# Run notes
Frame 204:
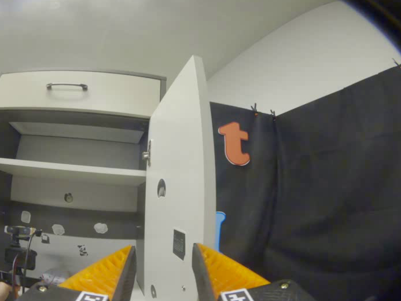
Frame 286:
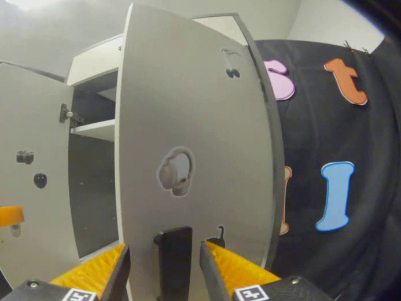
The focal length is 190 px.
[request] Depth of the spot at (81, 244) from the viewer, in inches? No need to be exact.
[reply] 16
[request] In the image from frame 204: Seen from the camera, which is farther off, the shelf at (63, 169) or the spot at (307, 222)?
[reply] spot at (307, 222)
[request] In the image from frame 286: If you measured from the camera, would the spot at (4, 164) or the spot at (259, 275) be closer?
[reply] spot at (259, 275)
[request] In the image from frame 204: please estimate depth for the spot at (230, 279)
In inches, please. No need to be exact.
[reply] 3
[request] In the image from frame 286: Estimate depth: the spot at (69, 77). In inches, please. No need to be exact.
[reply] 17
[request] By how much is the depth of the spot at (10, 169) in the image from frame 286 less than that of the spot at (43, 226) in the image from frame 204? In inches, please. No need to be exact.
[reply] 8
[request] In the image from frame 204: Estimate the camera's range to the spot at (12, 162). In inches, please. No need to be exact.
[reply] 11
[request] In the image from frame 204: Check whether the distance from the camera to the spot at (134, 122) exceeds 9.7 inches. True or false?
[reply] True.
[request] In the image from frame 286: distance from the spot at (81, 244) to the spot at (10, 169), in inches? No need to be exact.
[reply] 13
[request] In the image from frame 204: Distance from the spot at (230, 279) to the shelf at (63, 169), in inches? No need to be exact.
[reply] 16
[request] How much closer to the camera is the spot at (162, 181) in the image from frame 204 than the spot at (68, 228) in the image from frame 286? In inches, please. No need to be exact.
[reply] 3
